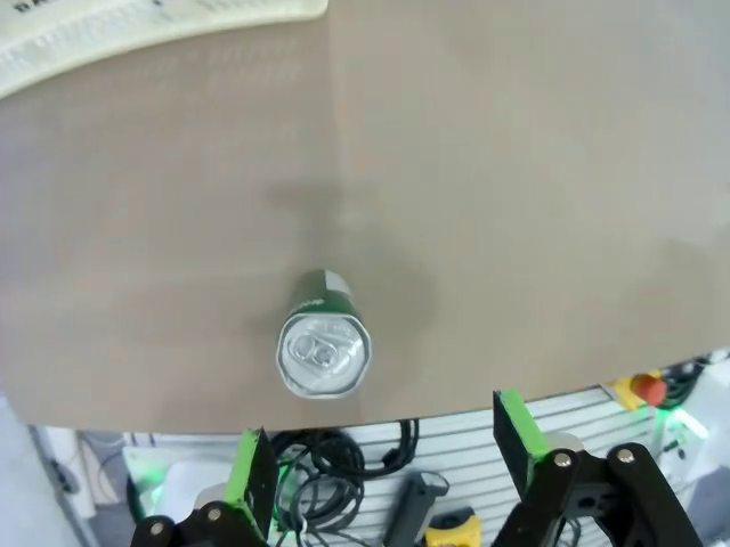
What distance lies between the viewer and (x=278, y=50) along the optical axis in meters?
0.300

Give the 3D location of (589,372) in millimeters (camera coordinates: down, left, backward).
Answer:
(101, -259, -411)

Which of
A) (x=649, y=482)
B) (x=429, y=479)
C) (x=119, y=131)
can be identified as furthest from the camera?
(x=429, y=479)

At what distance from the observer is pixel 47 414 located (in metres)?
0.307

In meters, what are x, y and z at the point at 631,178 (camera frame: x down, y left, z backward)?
(-0.116, -0.302, -0.381)

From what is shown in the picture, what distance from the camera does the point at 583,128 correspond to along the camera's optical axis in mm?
361

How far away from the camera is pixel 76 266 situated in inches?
11.61

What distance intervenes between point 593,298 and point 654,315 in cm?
11.8

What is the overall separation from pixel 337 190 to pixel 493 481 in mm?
491

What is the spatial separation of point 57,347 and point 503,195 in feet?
1.411

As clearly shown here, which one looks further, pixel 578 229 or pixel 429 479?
pixel 429 479

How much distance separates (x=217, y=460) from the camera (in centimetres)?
44.2

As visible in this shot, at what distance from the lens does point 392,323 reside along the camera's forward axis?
0.356m

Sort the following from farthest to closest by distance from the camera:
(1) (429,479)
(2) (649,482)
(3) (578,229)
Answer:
(1) (429,479)
(3) (578,229)
(2) (649,482)

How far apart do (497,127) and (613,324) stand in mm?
256

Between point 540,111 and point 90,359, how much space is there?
47.6 cm

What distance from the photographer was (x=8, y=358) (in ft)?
0.954

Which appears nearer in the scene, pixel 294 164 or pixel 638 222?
pixel 294 164

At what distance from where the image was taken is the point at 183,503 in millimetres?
417

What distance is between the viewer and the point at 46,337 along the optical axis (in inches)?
11.70

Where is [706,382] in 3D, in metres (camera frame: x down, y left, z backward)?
(0.188, -0.651, -0.564)

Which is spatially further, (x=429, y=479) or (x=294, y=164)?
(x=429, y=479)

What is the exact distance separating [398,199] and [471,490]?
0.457 metres
